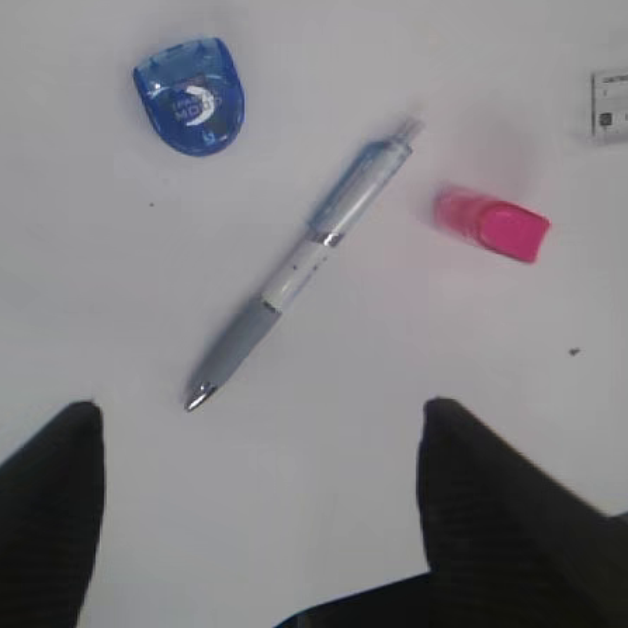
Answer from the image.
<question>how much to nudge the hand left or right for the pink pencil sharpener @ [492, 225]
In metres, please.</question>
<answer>right by 0.086 metres</answer>
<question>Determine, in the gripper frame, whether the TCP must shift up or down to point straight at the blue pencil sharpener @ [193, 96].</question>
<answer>up</answer>
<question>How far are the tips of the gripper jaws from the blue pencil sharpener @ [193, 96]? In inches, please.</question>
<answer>roughly 6.2 inches</answer>
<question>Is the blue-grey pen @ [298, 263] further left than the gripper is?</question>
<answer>no</answer>
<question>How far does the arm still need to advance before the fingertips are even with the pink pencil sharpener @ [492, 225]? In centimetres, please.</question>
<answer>roughly 14.4 centimetres</answer>
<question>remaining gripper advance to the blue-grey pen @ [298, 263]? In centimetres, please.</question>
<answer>roughly 15.8 centimetres</answer>
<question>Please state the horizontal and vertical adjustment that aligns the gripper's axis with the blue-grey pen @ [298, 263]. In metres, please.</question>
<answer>right by 0.016 metres, then down by 0.025 metres</answer>
